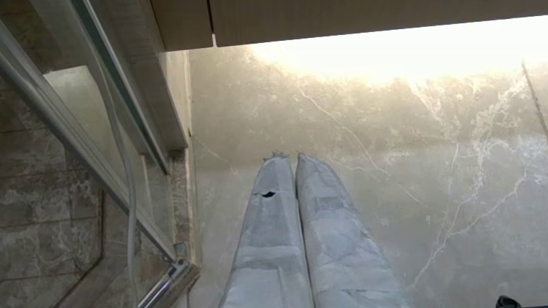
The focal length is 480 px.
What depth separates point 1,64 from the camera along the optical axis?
21.9 cm

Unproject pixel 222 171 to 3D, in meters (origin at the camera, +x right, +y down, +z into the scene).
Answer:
(-0.083, 0.031, 0.748)

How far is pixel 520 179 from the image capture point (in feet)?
2.46

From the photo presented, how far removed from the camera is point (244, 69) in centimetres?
83.2

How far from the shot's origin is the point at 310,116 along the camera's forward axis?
31.26 inches

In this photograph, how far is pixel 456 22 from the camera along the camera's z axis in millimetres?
610

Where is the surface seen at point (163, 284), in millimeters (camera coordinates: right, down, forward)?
(-150, 178, 624)

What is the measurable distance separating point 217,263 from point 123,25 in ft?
1.21

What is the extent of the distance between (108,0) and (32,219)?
0.40 metres

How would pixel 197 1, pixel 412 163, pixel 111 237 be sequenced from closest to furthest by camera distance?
pixel 197 1
pixel 111 237
pixel 412 163

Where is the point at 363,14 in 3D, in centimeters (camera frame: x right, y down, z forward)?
(10.2, -16.0, 57.0)

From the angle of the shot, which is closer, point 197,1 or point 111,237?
point 197,1

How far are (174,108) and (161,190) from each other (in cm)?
12.4

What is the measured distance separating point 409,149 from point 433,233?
0.14 m

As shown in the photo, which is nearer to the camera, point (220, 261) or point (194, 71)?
point (220, 261)

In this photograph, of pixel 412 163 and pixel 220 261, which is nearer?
pixel 220 261

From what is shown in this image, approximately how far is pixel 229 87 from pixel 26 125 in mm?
334

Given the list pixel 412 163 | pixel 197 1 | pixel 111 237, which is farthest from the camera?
pixel 412 163

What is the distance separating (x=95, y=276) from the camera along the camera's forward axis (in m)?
0.65

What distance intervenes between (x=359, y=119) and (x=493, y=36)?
0.29 meters

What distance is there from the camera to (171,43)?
1.889 ft

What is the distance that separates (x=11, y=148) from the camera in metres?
0.73

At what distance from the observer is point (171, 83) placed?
0.61 meters
